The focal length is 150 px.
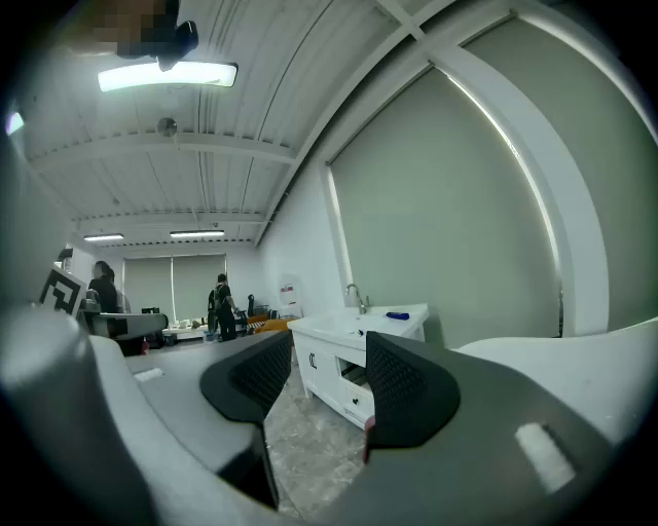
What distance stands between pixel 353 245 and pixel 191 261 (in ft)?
16.219

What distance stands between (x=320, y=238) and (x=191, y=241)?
180.16 inches

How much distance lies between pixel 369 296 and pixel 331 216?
2.996 feet

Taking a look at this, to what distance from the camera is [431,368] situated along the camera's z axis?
0.048 meters

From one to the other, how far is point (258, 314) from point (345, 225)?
3803 mm

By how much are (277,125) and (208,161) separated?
3.508 ft

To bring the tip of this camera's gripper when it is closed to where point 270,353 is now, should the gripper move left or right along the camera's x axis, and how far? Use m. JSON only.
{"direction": "left", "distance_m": 0.025}

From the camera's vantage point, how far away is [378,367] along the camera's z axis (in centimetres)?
8.0

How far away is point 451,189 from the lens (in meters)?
0.794

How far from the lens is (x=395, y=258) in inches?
46.18

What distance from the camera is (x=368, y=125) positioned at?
49.85 inches

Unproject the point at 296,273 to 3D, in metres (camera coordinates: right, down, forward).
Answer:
(-0.515, 0.258, 2.336)

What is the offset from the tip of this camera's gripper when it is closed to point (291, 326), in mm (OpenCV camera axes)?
(-325, 541, 1137)

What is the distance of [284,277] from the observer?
7.516 ft

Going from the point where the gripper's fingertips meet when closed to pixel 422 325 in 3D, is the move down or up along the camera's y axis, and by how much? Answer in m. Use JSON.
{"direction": "down", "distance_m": 0.367}

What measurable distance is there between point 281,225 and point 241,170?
1203mm

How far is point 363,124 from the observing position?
50.38 inches

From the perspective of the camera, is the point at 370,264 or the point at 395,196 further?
the point at 370,264

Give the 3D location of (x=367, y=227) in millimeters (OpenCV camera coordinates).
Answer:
(344, -272, 1394)

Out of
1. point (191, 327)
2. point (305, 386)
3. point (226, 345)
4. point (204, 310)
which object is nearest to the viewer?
point (226, 345)

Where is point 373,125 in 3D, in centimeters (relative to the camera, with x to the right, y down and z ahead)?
(42.4, -128.0, 121.9)

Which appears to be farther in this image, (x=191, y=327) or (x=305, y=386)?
(x=191, y=327)

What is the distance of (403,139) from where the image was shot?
100.7 centimetres

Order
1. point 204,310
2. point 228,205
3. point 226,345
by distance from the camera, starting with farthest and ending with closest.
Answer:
point 204,310
point 228,205
point 226,345

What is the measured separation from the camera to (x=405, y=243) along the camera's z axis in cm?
109.8

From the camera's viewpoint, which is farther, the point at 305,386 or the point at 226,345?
the point at 305,386

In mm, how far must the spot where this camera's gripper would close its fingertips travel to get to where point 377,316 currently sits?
1044
